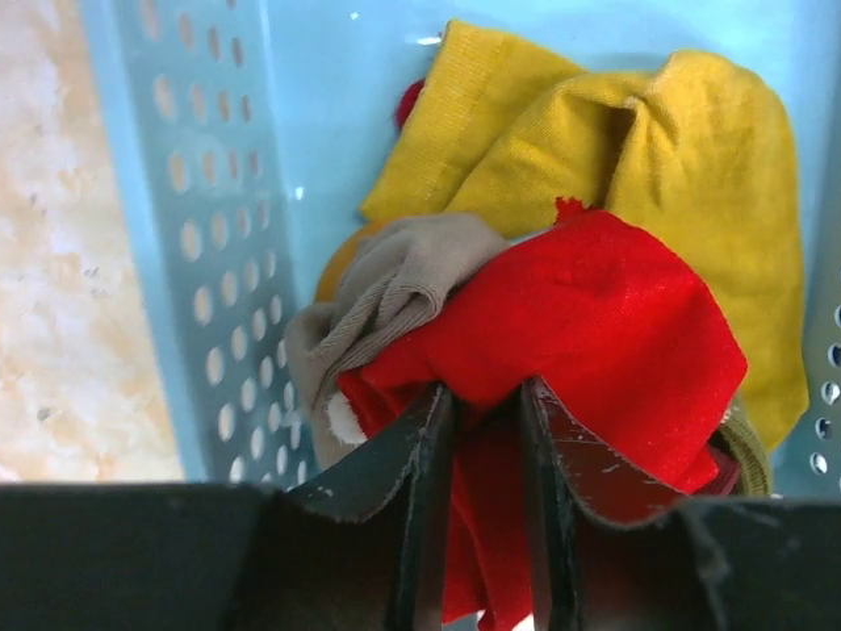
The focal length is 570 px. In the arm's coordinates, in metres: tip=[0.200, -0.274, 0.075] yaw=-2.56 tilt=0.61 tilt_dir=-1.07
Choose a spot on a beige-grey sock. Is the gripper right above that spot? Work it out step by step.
Beige-grey sock: pixel (396, 281)
Where the gripper would land: (487, 389)
Gap right in the image ~ -0.023 m
Gap up in the image ~ 0.027 m
Image right, in the arm's axes = (cos(yaw), sin(yaw)) = (cos(-2.56), sin(-2.56)) = (-0.836, -0.549)
Image up, in the arm's axes = (-sin(yaw), cos(yaw)) = (0.549, -0.836)
Move = gap right * image right + gap up * image up = -0.023 * (-0.836, -0.549) + 0.027 * (0.549, -0.836) = (0.034, -0.010) m
Target = tip + move = (0.200, -0.274) + (0.034, -0.010) = (0.234, -0.284) m
Distance to move = sqrt(0.034**2 + (-0.010)**2) = 0.035 m
Lined up (within 0.02 m)? 0.035 >= 0.02, so no
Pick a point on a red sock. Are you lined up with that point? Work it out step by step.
Red sock: pixel (606, 330)
Where the gripper would land: (487, 389)
Gap right in the image ~ 0.031 m
Gap up in the image ~ 0.016 m
Image right, in the arm's axes = (cos(yaw), sin(yaw)) = (cos(-2.56), sin(-2.56)) = (-0.836, -0.549)
Image up, in the arm's axes = (-sin(yaw), cos(yaw)) = (0.549, -0.836)
Move = gap right * image right + gap up * image up = 0.031 * (-0.836, -0.549) + 0.016 * (0.549, -0.836) = (-0.017, -0.030) m
Target = tip + move = (0.200, -0.274) + (-0.017, -0.030) = (0.183, -0.304) m
Distance to move = sqrt((-0.017)**2 + (-0.030)**2) = 0.034 m
Lined up (within 0.02 m)? 0.034 >= 0.02, so no
